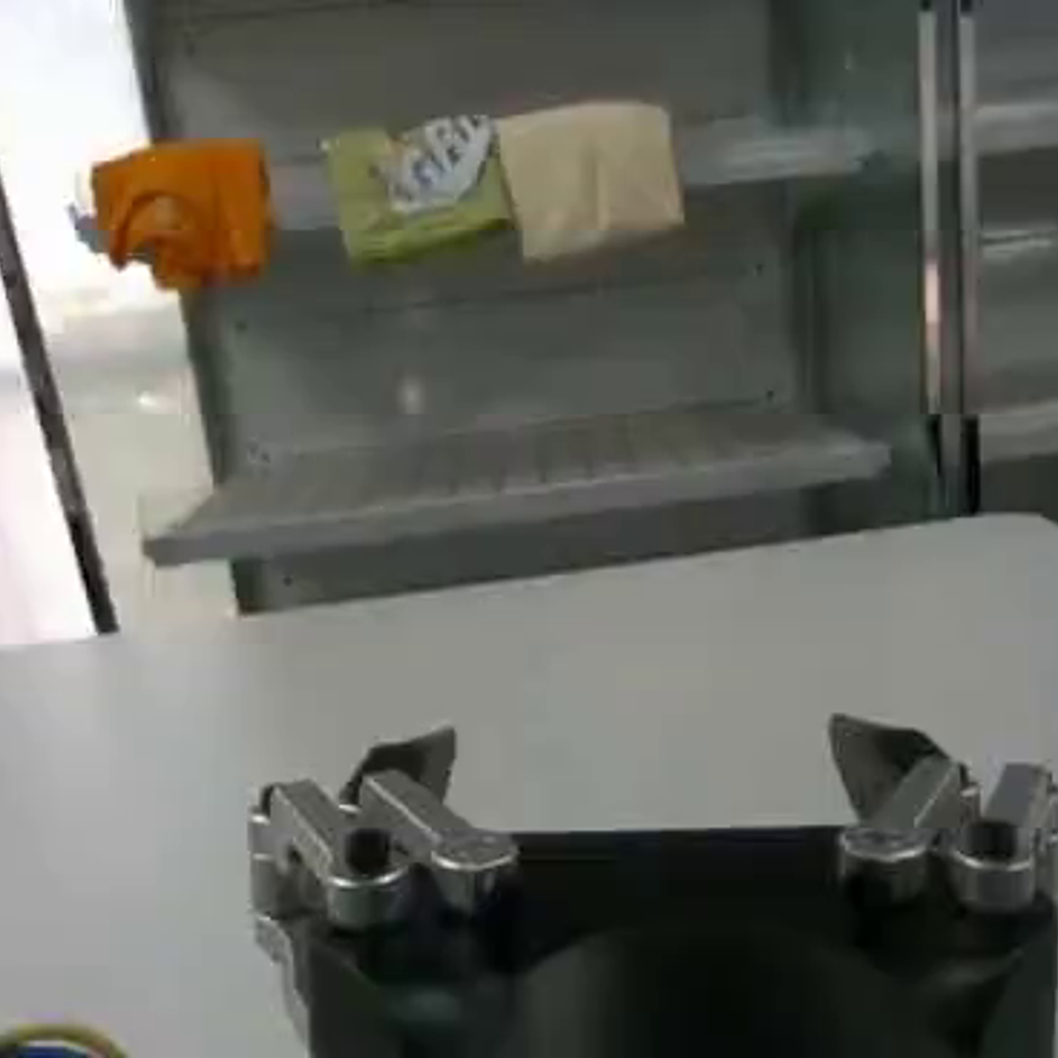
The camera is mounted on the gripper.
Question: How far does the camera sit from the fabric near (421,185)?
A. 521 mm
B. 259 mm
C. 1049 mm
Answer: C

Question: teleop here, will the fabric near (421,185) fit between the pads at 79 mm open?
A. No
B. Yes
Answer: A

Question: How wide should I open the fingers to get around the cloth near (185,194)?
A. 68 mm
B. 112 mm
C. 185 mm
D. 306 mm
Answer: C

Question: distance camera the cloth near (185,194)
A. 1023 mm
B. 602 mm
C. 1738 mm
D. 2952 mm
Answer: A

